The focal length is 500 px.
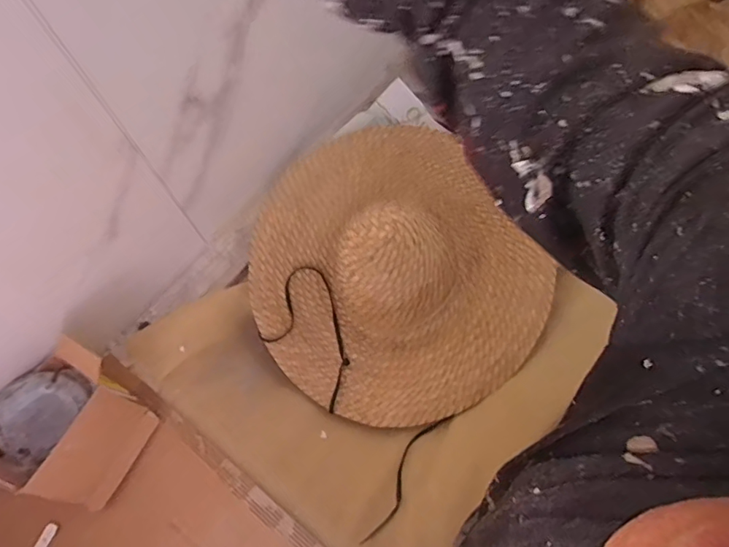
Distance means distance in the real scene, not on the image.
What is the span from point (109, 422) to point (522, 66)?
0.615 meters

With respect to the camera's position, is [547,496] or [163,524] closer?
[547,496]

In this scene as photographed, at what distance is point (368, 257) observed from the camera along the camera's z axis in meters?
0.612

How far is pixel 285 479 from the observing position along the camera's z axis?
64.6cm

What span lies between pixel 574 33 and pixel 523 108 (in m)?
0.035

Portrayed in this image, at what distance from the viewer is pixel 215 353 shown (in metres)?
0.736

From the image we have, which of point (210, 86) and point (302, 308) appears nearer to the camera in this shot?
point (210, 86)

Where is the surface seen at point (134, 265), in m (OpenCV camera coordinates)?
(-0.329, -0.011, 0.711)

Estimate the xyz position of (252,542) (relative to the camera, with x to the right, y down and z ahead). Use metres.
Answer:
(-0.138, 0.329, 0.607)

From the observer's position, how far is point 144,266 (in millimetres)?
723

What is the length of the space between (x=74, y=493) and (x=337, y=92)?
66.8 centimetres

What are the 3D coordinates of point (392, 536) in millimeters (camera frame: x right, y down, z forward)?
(35, 330, 623)

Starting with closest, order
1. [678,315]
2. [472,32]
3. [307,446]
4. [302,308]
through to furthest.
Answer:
[678,315], [472,32], [307,446], [302,308]

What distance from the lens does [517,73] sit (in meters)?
0.227

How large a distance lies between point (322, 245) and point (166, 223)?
23.7 cm

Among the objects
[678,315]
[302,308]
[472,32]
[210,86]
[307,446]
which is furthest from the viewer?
[302,308]

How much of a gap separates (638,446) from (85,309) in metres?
0.684

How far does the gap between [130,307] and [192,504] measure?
291mm

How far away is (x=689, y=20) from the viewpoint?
0.779 meters

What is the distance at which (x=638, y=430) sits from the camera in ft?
0.700

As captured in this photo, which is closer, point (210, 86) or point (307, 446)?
point (210, 86)

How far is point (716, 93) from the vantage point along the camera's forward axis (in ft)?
0.617

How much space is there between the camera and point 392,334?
2.444ft
